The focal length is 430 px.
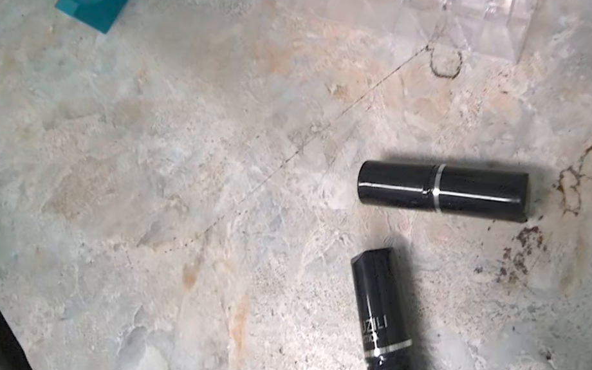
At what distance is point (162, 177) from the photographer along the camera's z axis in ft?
0.916

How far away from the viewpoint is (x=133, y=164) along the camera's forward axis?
0.961 feet

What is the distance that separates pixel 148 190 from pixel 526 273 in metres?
0.214

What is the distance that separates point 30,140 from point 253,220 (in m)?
0.190

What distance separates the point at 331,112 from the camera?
0.219 metres

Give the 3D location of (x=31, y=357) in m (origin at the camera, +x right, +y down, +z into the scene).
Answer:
(-0.148, 0.091, 0.323)

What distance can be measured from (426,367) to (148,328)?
6.21 inches

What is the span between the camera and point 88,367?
0.297 metres

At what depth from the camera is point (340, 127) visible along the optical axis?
216 mm

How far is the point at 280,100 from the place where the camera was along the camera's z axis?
9.33 inches

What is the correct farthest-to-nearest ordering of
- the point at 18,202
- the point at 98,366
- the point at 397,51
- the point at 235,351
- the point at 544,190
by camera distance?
the point at 18,202 > the point at 98,366 > the point at 235,351 > the point at 397,51 > the point at 544,190

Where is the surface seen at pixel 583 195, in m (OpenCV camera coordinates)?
(0.114, 0.005, 0.152)

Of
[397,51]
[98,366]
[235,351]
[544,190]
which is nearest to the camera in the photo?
[544,190]

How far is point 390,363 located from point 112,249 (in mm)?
186

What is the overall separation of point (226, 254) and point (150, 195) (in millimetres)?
64

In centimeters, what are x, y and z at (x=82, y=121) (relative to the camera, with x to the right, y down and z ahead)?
(-13.0, -4.1, 32.1)

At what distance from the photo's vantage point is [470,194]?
163 mm

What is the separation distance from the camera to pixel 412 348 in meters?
0.191

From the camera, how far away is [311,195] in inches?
8.79

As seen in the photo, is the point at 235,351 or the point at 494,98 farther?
the point at 235,351

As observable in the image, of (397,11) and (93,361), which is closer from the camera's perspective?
(397,11)

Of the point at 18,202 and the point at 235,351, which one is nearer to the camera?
the point at 235,351

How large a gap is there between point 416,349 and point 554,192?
0.282ft
